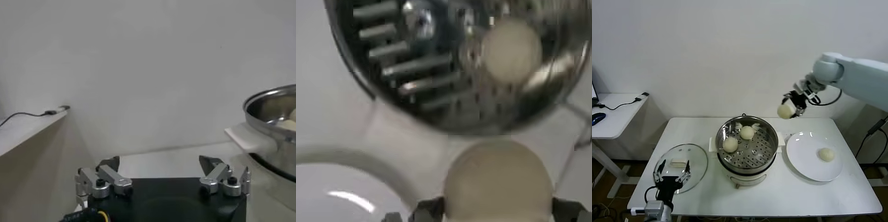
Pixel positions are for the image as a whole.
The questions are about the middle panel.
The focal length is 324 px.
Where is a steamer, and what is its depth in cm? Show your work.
Pixel: (461, 35)
Edge pixels: (337, 46), (591, 46)
Apparent span = 591 − 337 = 254 px
Physical span ≈ 27.8 cm
Distance from the camera = focal length × physical span / apparent span = 324 × 27.8 / 254 = 35.5 cm
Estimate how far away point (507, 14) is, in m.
0.41
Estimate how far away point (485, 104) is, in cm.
40.3
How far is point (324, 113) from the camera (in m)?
0.47
